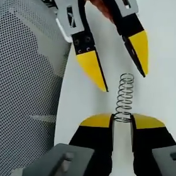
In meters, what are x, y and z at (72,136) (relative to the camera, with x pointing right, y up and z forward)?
(-0.029, -0.080, 0.210)

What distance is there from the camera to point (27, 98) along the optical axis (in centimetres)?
21.4

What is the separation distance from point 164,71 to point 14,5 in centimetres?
27.6

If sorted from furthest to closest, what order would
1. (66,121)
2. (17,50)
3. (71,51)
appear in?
(71,51) > (66,121) > (17,50)

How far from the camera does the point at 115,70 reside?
0.729 ft

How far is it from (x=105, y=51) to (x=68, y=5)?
5.19 inches

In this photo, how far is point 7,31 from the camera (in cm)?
17.0

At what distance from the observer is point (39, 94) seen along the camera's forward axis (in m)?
0.232

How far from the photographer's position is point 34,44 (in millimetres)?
212

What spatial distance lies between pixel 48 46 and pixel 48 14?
61 millimetres

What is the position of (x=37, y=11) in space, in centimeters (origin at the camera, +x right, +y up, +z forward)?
(-9.8, 13.0, 20.3)

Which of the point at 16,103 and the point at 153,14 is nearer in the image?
the point at 16,103

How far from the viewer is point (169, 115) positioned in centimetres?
17.6

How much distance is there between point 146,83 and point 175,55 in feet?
0.262

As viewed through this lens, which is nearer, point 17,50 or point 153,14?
point 17,50

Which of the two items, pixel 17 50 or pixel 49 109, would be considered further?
pixel 49 109

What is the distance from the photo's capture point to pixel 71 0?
0.119 meters

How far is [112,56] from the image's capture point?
0.232 meters

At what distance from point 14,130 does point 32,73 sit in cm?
10.3

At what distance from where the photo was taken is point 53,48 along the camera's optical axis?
0.807 feet

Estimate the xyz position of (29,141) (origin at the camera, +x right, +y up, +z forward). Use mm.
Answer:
(-109, -100, 212)

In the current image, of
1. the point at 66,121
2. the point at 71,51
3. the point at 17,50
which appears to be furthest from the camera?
the point at 71,51

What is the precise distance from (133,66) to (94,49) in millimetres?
110
